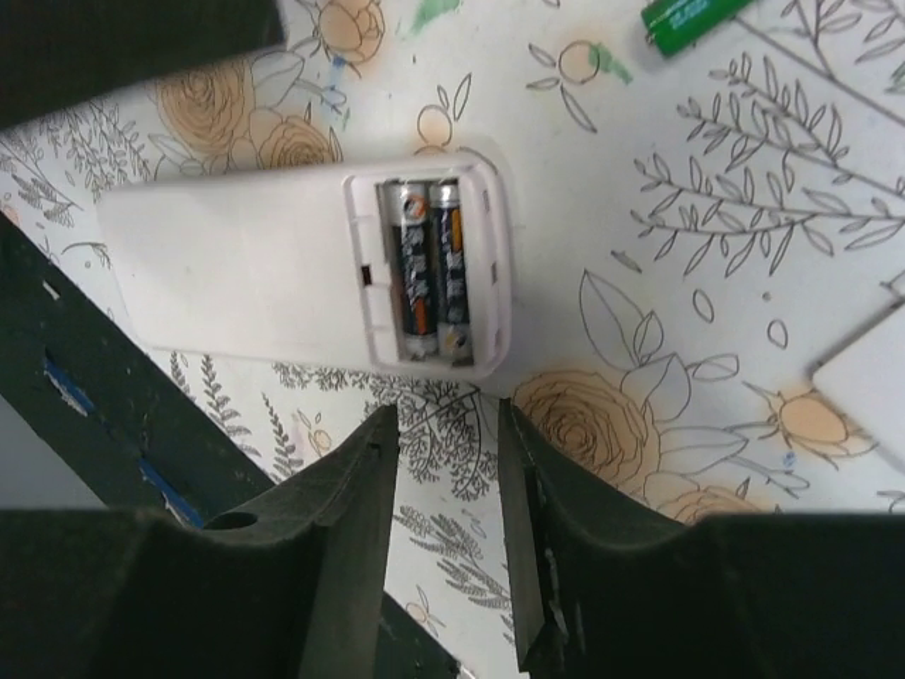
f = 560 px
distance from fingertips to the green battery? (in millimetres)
around 101 millimeters
